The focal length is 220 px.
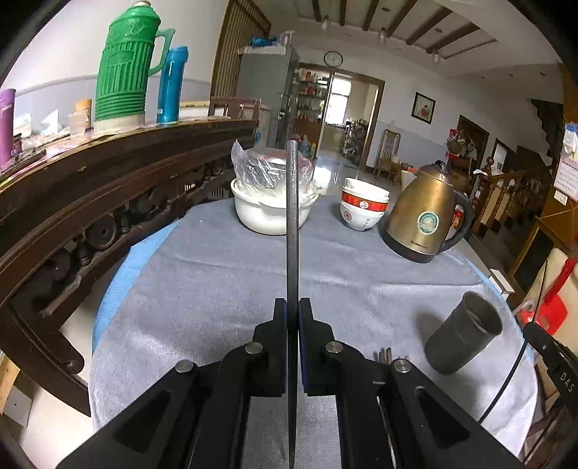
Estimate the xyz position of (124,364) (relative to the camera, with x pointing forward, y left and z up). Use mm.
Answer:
(175, 186, -134)

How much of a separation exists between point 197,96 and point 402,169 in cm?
373.4

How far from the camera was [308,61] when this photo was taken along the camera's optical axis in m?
3.26

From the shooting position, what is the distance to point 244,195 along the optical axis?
15.63 inches

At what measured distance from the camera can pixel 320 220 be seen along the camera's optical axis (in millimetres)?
544

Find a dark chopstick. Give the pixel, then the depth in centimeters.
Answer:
[292,216], 12.5 centimeters

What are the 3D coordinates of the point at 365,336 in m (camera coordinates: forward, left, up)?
(0.276, -0.106, -0.122)

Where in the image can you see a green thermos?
[124, 68]

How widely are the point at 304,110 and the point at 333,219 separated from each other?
170.54 inches

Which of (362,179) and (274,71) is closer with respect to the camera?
(274,71)

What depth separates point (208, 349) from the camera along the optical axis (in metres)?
0.23

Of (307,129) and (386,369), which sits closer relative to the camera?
(386,369)

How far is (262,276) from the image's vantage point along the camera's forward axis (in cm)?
34.6

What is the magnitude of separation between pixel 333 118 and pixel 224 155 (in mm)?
4452

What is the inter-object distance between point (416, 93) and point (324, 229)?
4.77 metres

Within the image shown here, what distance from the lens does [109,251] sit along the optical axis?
289 mm

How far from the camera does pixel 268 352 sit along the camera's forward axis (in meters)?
0.08

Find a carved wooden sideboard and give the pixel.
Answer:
(90, 188)

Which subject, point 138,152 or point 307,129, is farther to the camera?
point 307,129

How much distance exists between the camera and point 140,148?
28.9 cm
